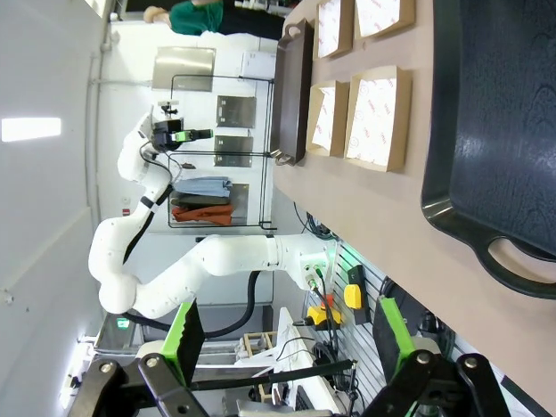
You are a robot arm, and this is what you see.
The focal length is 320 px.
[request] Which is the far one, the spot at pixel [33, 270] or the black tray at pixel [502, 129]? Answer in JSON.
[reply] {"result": "spot at pixel [33, 270]"}
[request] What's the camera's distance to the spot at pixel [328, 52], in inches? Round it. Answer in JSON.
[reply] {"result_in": 24}
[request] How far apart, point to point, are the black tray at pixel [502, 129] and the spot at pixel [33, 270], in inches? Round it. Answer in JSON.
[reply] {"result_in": 121}
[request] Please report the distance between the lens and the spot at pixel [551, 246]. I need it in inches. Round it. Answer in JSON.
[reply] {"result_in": 8}
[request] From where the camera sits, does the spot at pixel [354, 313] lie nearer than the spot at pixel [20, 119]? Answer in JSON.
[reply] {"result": true}
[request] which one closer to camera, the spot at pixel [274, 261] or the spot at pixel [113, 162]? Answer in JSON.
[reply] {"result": "spot at pixel [274, 261]"}
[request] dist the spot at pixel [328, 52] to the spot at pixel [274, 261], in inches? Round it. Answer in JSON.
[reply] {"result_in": 24}
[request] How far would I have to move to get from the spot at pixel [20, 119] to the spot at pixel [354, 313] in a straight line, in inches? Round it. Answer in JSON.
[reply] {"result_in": 107}
